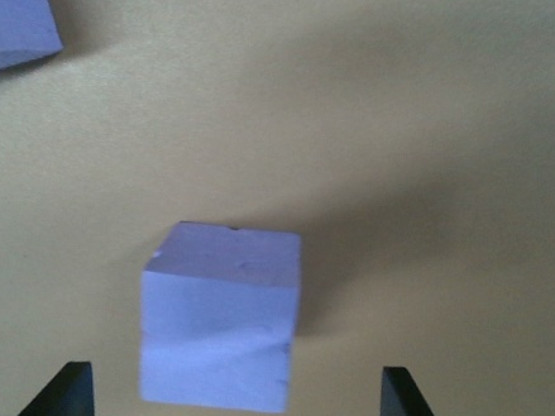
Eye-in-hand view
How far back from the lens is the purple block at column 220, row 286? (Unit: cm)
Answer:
19
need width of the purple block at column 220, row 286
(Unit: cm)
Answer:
6
